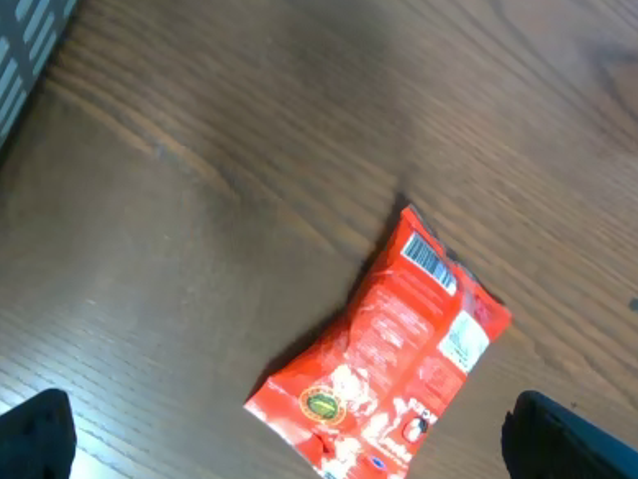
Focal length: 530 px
Q1. Which is the far one, the spot at pixel (589, 361) or the spot at pixel (235, 343)? Tell me briefly.
A1. I'd go with the spot at pixel (589, 361).

Q2. Give me the range from the camera to the spot at pixel (338, 374). Report lengths in millimeters. Tell me briefly.
A2. Around 327 millimetres.

Q3. Less than 200 millimetres between the lens and the spot at pixel (633, 381)? Reply YES or NO.
A3. NO

Q4. depth of the spot at pixel (174, 315)
Report lengths in millimeters. Tell me briefly.
A4. Approximately 330 millimetres.

Q5. Would the spot at pixel (41, 407) be more than 48 millimetres from the camera in this shot? Reply YES or NO.
A5. YES

Q6. Depth to the spot at pixel (466, 118), please. Report lengths in millimeters. Tell me briefly.
A6. The spot at pixel (466, 118) sits about 407 millimetres away.

Q7. From the spot at pixel (41, 407), how far is the spot at pixel (633, 381), in millimeters? Tell me briefly.
A7. I get 457 millimetres.

